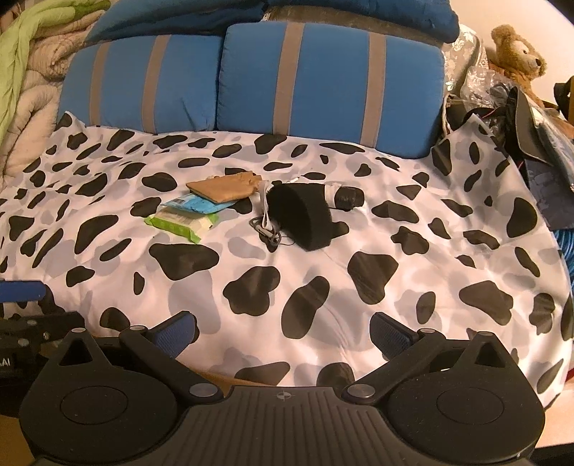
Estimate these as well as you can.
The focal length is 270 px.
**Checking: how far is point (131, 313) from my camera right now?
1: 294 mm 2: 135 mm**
1

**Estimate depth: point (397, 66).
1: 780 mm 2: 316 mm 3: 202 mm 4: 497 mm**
4

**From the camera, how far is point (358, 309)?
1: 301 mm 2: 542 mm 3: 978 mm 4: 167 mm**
1

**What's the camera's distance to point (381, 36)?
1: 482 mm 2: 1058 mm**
1

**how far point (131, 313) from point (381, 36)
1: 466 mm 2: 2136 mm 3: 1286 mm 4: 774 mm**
4

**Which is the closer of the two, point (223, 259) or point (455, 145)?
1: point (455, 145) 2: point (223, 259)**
2

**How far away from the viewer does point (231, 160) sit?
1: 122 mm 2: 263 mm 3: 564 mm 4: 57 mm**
3

